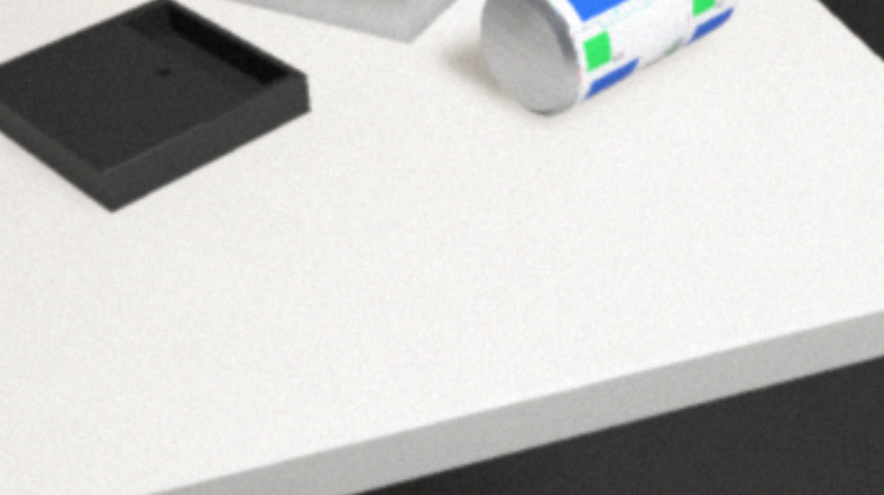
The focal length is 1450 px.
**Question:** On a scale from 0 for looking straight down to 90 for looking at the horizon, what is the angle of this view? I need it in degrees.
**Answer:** 52

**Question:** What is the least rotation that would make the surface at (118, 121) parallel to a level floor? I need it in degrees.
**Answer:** 0

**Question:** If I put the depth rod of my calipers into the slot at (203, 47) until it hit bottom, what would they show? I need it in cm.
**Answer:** 1.7

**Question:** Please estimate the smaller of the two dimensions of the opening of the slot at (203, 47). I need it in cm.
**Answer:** 2.7

